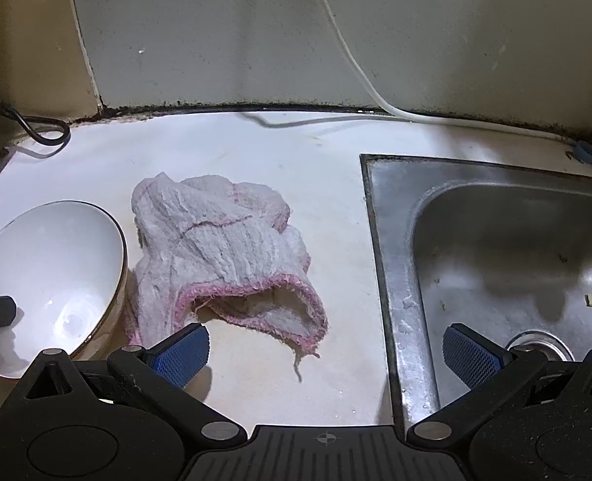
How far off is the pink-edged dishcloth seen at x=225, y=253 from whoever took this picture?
That's 8.0 in.
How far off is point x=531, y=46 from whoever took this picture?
That's 11.5 in.
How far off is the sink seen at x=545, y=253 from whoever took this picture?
That's 15.3 in.
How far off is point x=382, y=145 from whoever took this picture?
That's 13.6 in.
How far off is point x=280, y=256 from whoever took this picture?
That's 7.8 in.
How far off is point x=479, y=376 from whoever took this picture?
That's 3.9 in.
